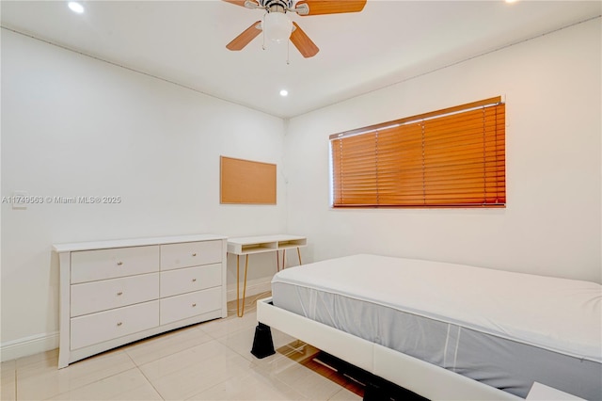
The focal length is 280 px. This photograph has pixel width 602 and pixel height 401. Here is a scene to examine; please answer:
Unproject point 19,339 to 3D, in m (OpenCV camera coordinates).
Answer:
(-2.14, 1.05, 2.11)

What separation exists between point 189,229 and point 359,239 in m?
1.93

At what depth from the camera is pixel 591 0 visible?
1799mm

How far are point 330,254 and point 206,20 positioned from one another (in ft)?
8.96

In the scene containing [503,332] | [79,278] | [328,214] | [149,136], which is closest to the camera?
[503,332]

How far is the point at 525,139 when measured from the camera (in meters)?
2.20

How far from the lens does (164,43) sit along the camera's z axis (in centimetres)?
227

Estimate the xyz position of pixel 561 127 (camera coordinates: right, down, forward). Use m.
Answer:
(1.93, -0.54, 2.06)

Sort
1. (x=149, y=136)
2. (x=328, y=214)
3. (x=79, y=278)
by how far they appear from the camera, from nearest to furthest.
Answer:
(x=79, y=278)
(x=149, y=136)
(x=328, y=214)

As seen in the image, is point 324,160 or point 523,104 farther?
point 324,160

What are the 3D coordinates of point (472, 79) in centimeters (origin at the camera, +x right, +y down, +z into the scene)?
(152, -107, 246)

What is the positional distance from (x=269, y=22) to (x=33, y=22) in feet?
6.10

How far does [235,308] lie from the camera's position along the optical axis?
317cm

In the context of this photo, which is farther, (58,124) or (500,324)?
(58,124)

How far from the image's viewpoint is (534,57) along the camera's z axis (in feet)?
7.14

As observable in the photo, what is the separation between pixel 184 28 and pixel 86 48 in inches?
38.9

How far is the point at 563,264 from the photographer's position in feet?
6.69

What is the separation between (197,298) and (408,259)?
2.08 m

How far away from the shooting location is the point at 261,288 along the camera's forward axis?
3.72m

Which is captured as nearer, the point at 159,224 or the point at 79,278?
the point at 79,278

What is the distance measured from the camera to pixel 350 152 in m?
3.37

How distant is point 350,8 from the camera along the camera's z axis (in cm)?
156

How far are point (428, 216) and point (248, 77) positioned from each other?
2.28 metres
